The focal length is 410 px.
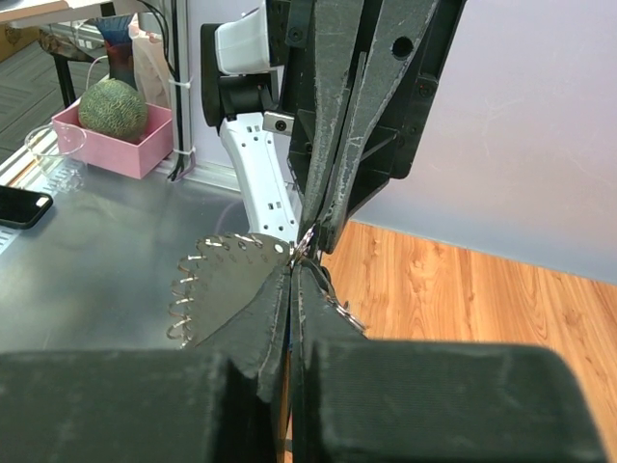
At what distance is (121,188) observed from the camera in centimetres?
72.6

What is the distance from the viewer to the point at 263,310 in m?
0.10

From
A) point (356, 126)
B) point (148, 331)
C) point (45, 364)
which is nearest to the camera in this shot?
point (45, 364)

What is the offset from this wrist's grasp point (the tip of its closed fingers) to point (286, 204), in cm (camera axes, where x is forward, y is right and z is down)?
(35.8, -1.5, -5.1)

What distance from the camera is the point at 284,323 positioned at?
3.73 inches

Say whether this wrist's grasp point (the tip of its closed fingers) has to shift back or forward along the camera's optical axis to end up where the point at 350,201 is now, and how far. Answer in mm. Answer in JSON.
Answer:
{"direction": "forward", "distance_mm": 33}

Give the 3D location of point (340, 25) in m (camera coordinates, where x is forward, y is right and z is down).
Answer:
(0.156, 0.012, -0.078)

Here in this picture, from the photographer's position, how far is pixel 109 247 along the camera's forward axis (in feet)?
2.08

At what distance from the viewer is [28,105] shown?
215.2 cm

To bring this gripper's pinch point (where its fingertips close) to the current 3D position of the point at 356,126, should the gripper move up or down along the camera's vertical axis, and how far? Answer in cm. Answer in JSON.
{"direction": "up", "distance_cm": 5.4}

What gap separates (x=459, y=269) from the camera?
0.74 metres

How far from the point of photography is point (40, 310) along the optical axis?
0.55 metres

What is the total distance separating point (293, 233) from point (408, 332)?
262 mm

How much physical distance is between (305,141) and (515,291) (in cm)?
65.2

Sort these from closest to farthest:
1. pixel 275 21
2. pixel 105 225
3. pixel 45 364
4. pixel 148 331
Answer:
1. pixel 45 364
2. pixel 275 21
3. pixel 148 331
4. pixel 105 225

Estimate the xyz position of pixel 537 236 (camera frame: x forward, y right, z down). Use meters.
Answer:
(0.794, 0.430, 0.010)

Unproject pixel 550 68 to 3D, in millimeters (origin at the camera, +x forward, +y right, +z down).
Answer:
(592, 341, -230)

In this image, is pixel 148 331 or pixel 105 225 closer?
pixel 148 331

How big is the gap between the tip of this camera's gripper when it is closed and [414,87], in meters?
0.11

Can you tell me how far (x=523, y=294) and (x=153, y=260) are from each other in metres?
0.62

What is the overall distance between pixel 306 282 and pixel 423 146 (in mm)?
632

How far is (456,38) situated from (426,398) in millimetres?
652

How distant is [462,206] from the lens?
778 millimetres

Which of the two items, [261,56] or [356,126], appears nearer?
[356,126]

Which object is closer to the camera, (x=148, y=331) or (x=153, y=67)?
(x=148, y=331)

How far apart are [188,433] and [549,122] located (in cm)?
74.4

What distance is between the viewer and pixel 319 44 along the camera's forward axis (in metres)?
0.15
